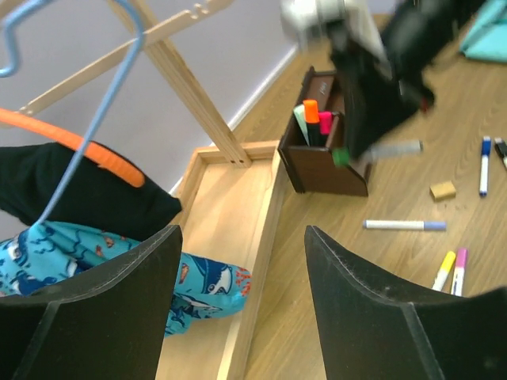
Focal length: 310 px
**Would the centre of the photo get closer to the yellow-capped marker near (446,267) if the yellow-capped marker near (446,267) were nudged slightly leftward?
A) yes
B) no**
A

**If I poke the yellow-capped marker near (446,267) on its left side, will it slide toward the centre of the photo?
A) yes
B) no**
B

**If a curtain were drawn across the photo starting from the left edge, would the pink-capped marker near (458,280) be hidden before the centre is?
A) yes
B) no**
B

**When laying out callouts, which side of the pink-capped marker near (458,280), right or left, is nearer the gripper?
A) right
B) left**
B

